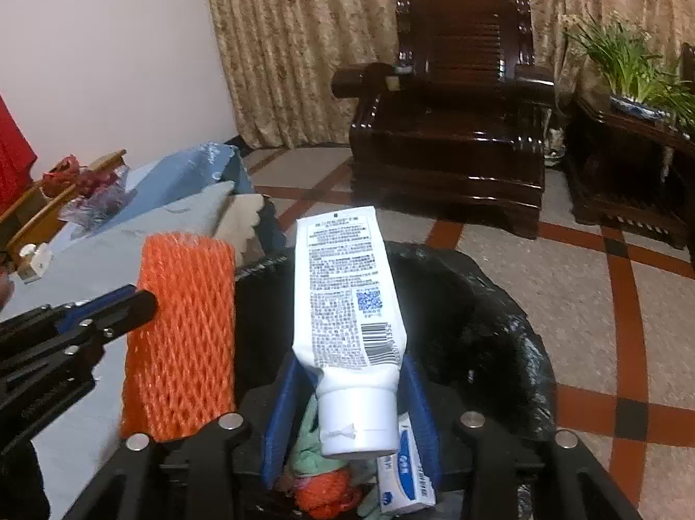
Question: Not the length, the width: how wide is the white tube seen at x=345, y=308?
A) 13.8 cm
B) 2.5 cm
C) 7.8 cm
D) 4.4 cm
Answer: D

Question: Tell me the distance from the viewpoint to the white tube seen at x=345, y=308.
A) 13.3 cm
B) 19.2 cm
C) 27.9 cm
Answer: A

